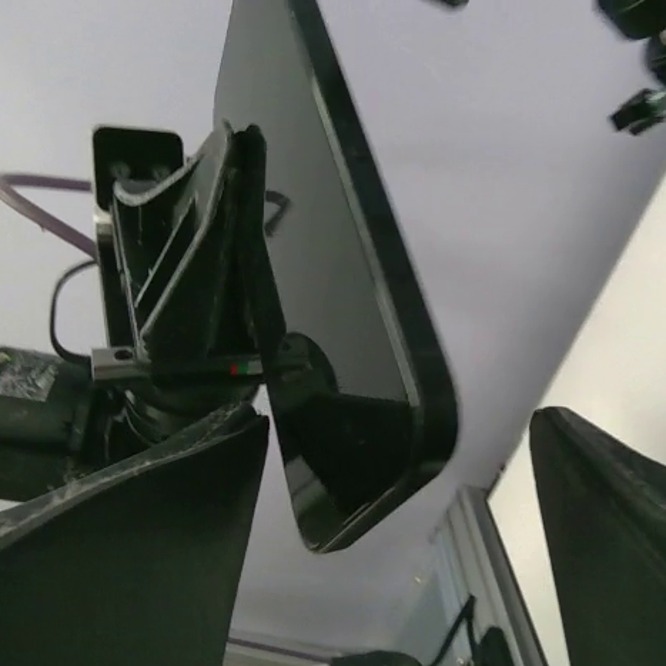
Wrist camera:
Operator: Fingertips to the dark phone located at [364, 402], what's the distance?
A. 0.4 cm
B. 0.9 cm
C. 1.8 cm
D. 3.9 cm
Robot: D
